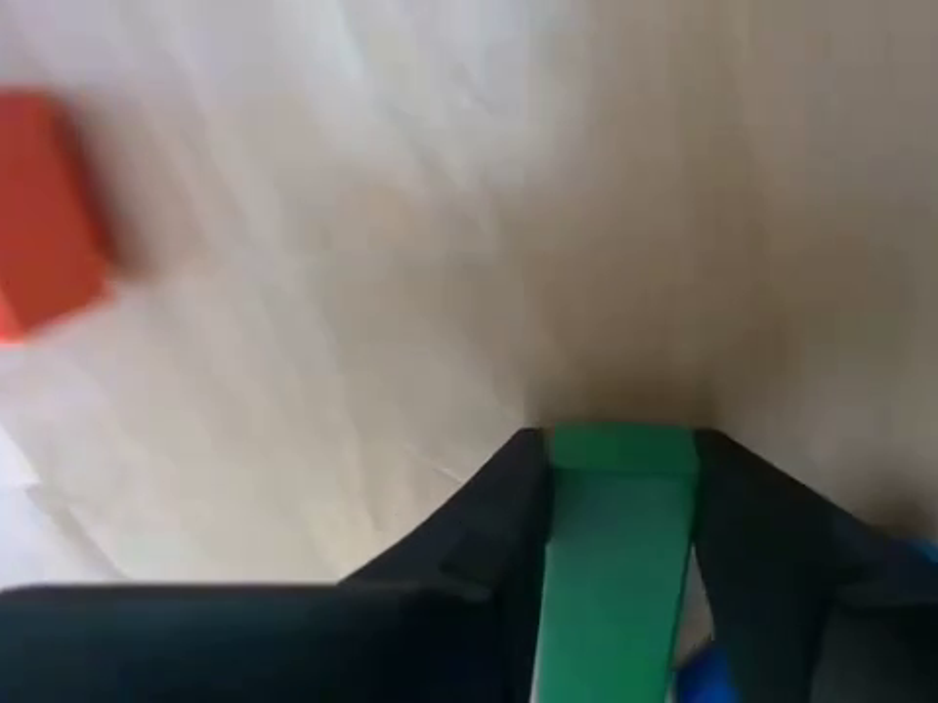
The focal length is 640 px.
If I poke the right side of the orange block at pixel (8, 217), as seen in the image, does it move closer to the green block at pixel (614, 537)?
no
With y measured upward from the image's bottom edge, is the y of the orange block at pixel (8, 217) less than the y of the green block at pixel (614, 537)?
no
If the green block at pixel (614, 537) were pushed directly away from the orange block at pixel (8, 217), would it move to the left or right in the image?
right
